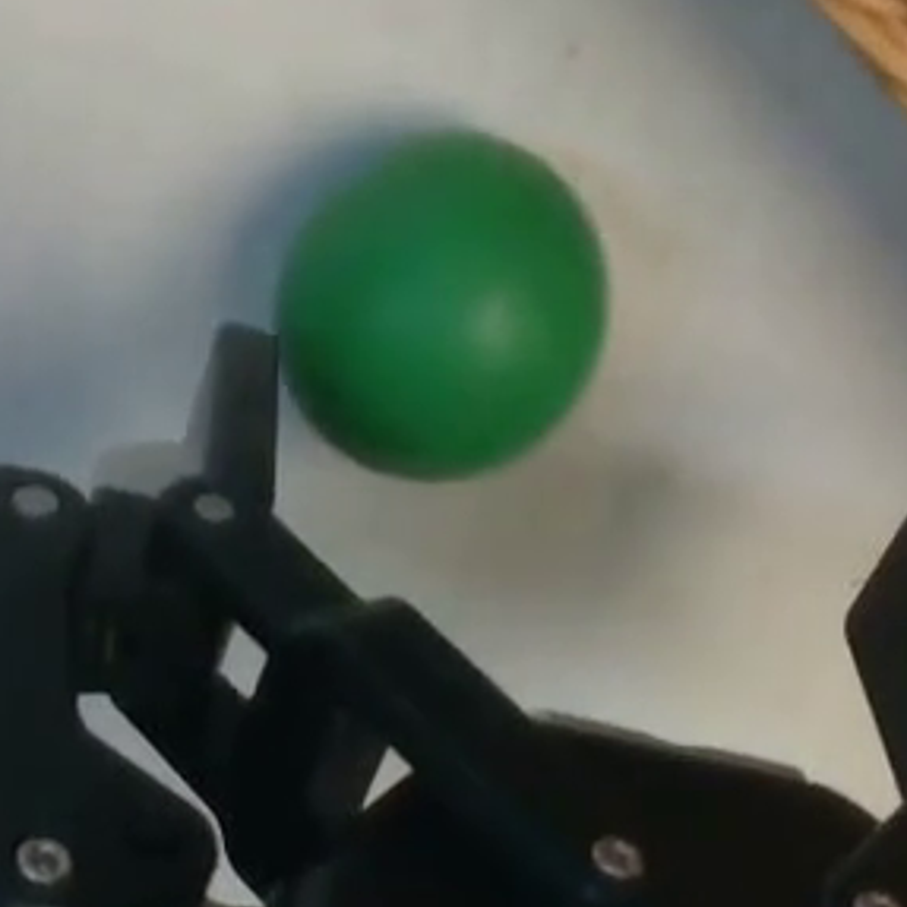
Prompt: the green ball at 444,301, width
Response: Measured across, the green ball at 444,301 comes to 1.7 in.

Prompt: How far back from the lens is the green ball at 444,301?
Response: The green ball at 444,301 appears at a camera distance of 9.1 in.

